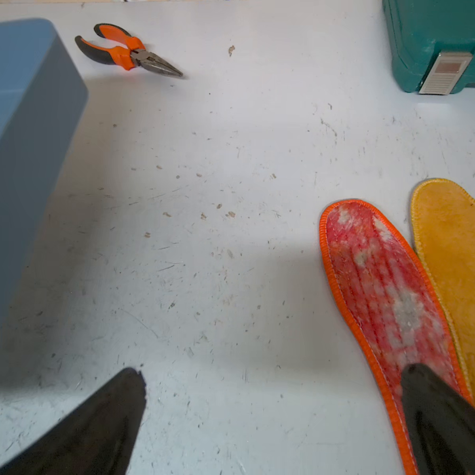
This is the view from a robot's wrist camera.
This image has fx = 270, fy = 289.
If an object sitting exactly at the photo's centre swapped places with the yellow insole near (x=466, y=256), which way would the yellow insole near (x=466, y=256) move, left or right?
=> Left
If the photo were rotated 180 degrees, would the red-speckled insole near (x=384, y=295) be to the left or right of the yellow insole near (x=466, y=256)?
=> Right
